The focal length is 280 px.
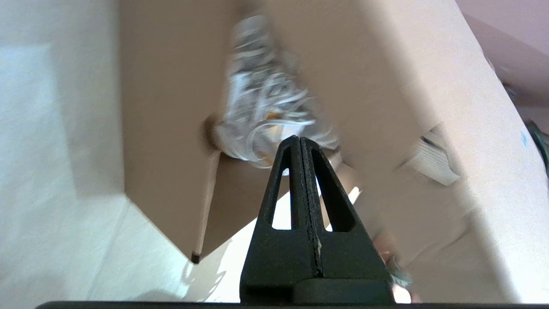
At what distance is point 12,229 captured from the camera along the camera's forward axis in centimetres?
22.9

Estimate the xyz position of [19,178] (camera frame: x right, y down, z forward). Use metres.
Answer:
(-0.200, 0.016, 0.217)

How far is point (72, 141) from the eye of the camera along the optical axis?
9.31 inches

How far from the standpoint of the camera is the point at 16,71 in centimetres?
18.3

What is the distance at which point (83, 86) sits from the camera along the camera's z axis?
222 mm

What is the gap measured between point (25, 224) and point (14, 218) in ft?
0.040

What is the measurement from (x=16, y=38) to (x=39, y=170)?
0.104 metres

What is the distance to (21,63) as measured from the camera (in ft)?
0.598

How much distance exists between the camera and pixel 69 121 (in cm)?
22.6

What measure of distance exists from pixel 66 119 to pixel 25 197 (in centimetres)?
7.3

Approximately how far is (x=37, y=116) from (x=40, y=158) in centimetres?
3.7

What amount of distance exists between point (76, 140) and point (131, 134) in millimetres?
43

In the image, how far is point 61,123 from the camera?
0.730 feet

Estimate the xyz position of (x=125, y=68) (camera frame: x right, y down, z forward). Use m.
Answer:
(-0.124, -0.075, 0.231)

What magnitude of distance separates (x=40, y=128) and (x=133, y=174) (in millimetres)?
84

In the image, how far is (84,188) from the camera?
266 mm

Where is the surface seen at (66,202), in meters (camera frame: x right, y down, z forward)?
(-0.194, 0.041, 0.257)

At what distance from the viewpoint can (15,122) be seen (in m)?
0.198
